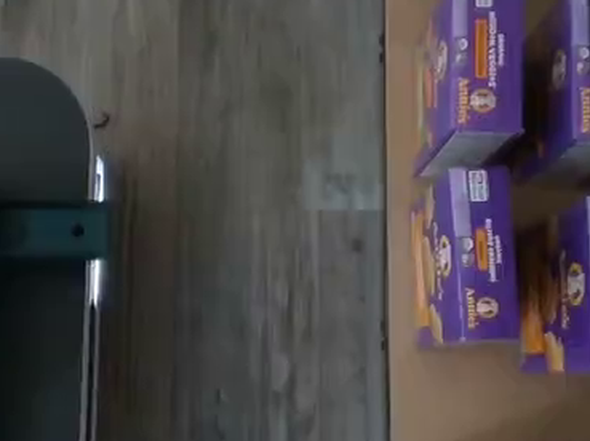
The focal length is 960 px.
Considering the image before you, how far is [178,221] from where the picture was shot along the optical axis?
3.437 ft

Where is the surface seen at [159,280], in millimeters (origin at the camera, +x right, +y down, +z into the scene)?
(-147, 65, 1036)

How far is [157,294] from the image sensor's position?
103.3 cm

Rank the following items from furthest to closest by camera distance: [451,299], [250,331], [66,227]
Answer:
1. [250,331]
2. [451,299]
3. [66,227]

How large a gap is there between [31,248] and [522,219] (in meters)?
0.508

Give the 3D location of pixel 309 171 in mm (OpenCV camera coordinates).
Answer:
(16, -54, 1064)

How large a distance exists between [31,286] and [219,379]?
355mm

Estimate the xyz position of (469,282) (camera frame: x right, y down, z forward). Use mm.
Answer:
(137, 48, 773)

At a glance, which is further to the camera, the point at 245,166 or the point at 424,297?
the point at 245,166

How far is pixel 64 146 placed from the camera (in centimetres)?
71.9

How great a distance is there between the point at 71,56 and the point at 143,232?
0.720ft

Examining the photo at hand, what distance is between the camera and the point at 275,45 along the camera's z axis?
1087mm

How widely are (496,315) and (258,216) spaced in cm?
35.3

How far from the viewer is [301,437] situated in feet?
3.331

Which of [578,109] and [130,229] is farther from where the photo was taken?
[130,229]

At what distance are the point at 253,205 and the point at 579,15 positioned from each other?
15.65 inches

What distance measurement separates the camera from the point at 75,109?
2.376 ft

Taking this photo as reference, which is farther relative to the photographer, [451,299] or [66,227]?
[451,299]

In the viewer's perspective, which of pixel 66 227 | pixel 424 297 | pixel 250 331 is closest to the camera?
pixel 66 227

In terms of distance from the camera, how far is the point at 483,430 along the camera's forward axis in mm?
946

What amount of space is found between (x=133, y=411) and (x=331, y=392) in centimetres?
20.9

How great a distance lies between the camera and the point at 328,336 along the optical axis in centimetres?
103.4

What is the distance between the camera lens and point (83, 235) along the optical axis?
686 millimetres
